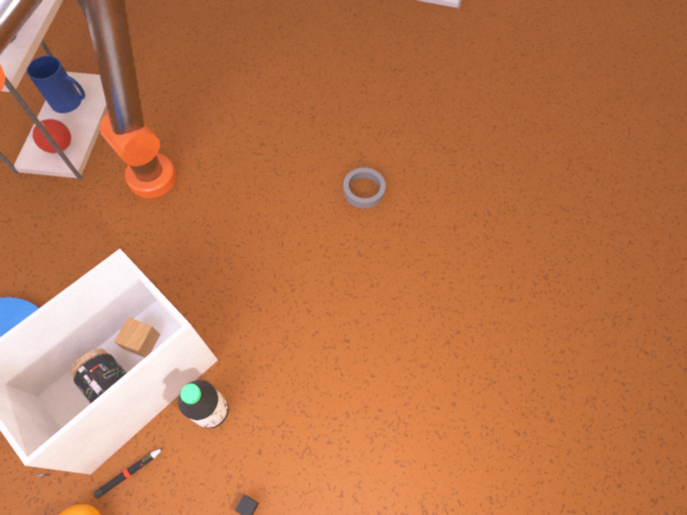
Q: Say the depth of the block at (x=246, y=505).
A: about 88.4 centimeters
Q: Is the camera more than 200 centimeters away from the surface at (x=141, y=396)?
A: no
Q: hey which is further back, the mug at (x=55, y=85) or the bottle at (x=203, y=404)
A: the mug
Q: Give the depth of the cube at (x=136, y=337) relative to the camera.
A: about 98.6 centimeters
Q: Give the depth of the surface at (x=110, y=375) relative to the camera.
A: about 93.2 centimeters
Q: Please determine how far apart the cube at (x=136, y=337) and the surface at (x=154, y=316) are.
A: about 8.4 centimeters
Q: How far does the surface at (x=71, y=145) lie from the point of view of this shot?
A: about 123.9 centimeters
